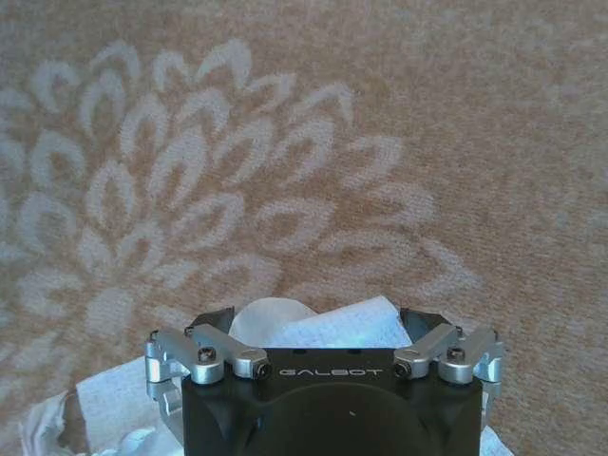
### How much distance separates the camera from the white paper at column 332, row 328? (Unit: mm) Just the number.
191

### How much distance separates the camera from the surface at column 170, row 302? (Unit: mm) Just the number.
236

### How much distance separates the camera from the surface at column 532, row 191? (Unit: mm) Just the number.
252

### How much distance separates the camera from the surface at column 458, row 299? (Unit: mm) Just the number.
229

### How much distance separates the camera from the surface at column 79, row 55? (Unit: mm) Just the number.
313

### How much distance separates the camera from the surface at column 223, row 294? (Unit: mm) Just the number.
237

